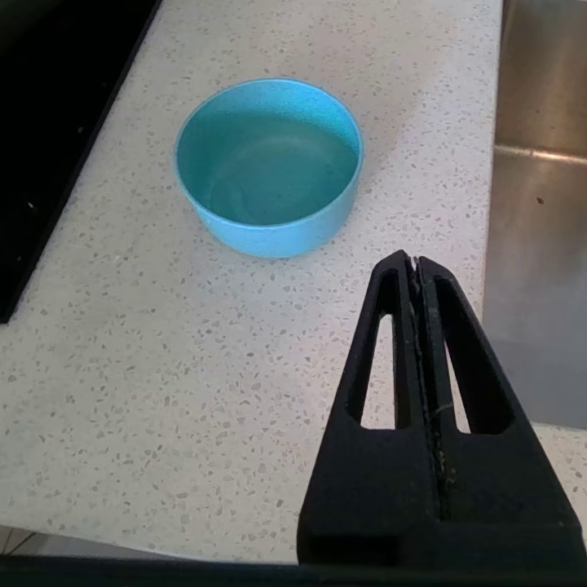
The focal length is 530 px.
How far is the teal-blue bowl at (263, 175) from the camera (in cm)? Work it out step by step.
Physical size ≈ 12.1 cm
Edge pixels: (247, 254), (284, 78)
Apparent size = sqrt((284 - 247)^2 + (254 - 78)^2) = 180 px
Depth = focal length * physical size / apparent size = 530 * 12.1 / 180 = 35.6 cm
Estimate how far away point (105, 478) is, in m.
0.30
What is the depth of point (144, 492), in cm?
29.9
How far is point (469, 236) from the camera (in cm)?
37.3
